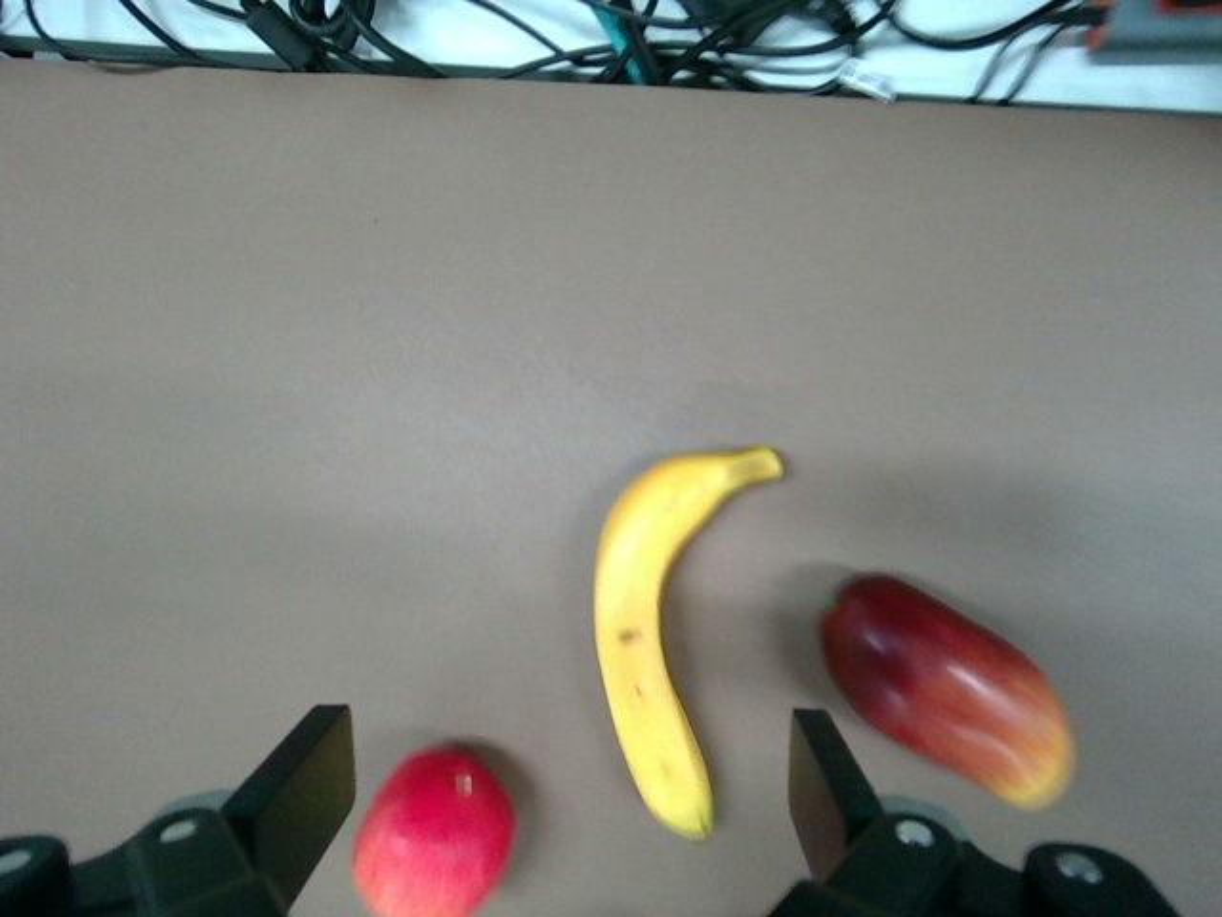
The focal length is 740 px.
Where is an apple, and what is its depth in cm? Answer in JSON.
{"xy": [434, 835], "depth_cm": 33.9}
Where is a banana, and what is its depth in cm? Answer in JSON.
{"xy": [663, 507], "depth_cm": 34.8}
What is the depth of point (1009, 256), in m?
0.353
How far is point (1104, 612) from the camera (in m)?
0.344
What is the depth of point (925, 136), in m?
0.361
